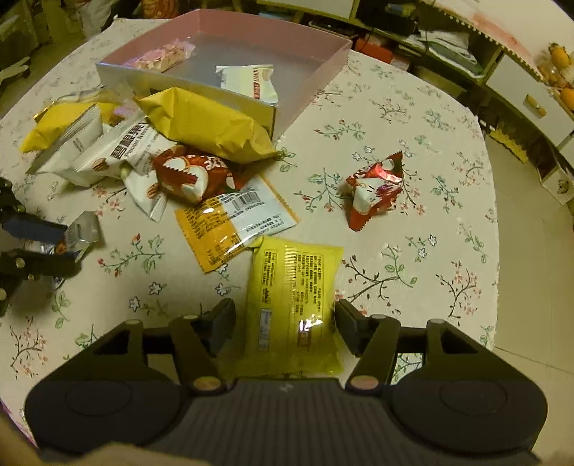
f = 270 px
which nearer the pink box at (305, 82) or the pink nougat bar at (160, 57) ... the pink box
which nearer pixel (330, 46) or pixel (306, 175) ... pixel (306, 175)
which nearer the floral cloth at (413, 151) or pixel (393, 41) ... the floral cloth at (413, 151)
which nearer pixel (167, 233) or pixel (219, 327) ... pixel (219, 327)
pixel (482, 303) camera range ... 18 cm
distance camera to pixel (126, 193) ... 19 cm
